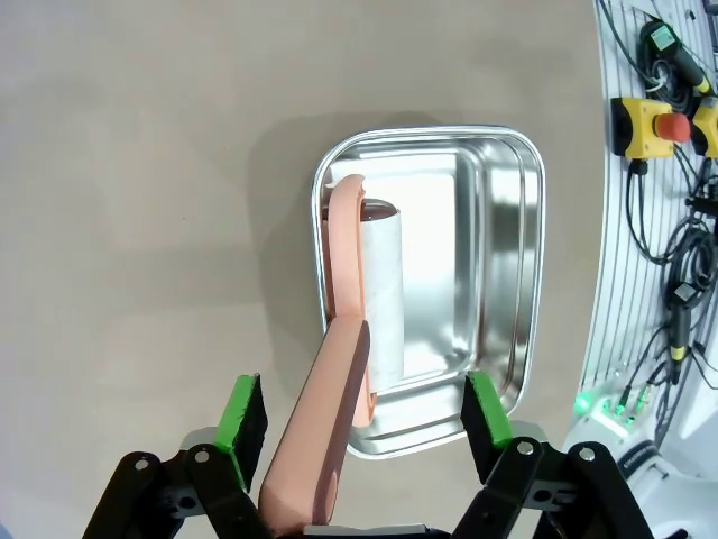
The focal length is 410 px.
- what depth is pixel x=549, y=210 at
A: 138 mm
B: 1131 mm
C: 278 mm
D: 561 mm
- C
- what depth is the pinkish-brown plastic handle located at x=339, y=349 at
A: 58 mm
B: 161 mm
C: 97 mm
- B
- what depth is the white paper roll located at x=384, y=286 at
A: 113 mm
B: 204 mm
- B
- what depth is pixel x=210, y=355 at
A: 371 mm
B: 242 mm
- B
